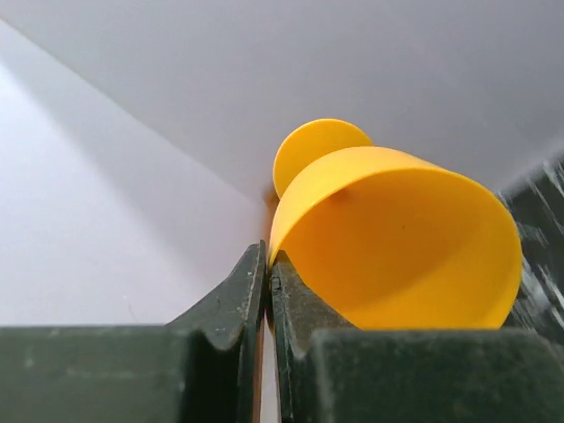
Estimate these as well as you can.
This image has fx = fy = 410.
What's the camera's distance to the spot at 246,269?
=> About 12.3 centimeters.
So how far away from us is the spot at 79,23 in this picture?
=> About 57.2 centimeters.
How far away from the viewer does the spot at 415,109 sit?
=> About 66.0 centimeters.
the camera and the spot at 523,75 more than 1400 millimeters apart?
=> No.
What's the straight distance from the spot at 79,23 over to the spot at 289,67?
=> About 31.1 centimeters.
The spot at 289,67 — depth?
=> About 62.1 centimeters.
